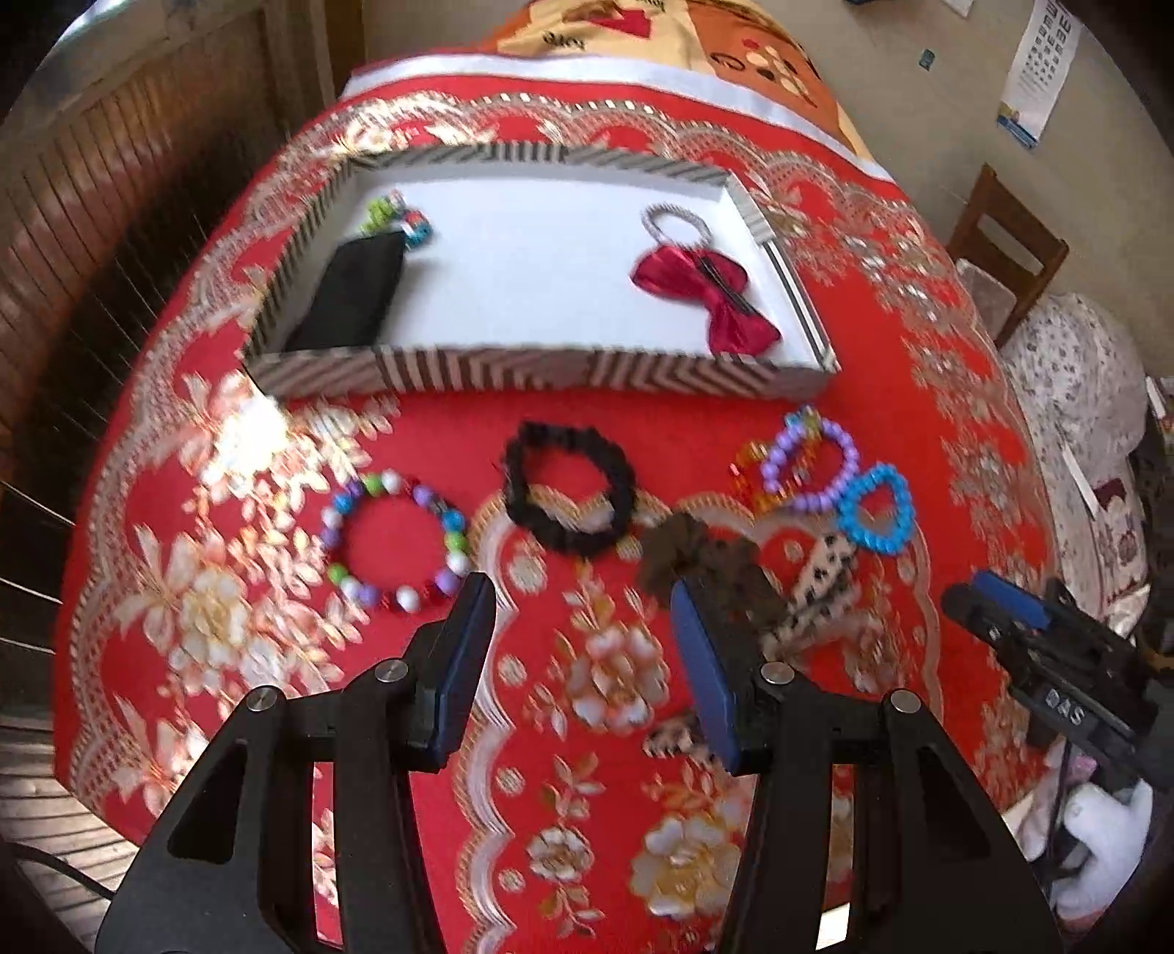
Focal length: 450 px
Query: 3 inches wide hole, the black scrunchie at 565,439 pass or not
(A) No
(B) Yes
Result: (B) Yes
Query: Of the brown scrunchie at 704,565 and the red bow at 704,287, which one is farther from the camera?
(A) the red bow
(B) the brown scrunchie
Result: (A) the red bow
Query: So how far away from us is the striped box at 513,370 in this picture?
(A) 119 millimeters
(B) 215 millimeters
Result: (B) 215 millimeters
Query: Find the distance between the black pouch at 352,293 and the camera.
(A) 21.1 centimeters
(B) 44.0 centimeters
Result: (A) 21.1 centimeters
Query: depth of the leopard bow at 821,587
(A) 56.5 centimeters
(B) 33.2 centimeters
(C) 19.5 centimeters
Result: (C) 19.5 centimeters
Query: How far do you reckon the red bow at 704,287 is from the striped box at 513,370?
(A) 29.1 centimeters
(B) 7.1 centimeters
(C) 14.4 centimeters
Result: (C) 14.4 centimeters
